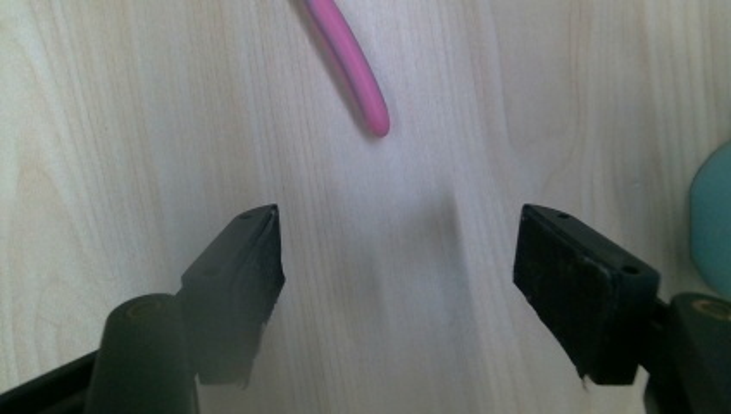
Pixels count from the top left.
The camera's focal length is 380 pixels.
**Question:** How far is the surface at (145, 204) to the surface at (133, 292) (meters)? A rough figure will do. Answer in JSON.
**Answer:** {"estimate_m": 0.03}

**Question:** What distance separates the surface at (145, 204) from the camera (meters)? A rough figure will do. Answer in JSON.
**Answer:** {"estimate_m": 0.12}

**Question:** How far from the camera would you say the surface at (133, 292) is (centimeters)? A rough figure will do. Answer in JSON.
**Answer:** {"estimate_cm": 13}

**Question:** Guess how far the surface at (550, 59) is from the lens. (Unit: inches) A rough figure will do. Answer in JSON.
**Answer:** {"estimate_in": 5}

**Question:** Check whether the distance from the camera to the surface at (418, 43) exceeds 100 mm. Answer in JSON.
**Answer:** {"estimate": true}

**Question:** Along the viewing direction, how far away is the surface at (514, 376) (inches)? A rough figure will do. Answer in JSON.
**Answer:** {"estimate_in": 6}

